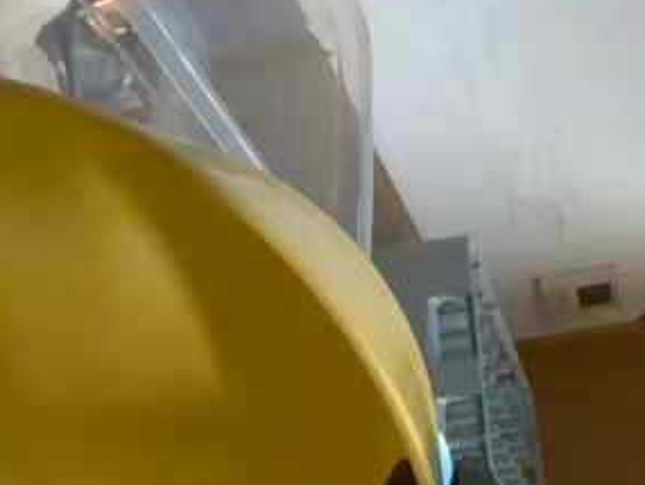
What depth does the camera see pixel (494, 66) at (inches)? 28.4 inches
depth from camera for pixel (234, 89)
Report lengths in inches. 16.2 inches
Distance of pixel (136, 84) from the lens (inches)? 12.4 inches
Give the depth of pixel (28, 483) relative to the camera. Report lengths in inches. 5.9 inches
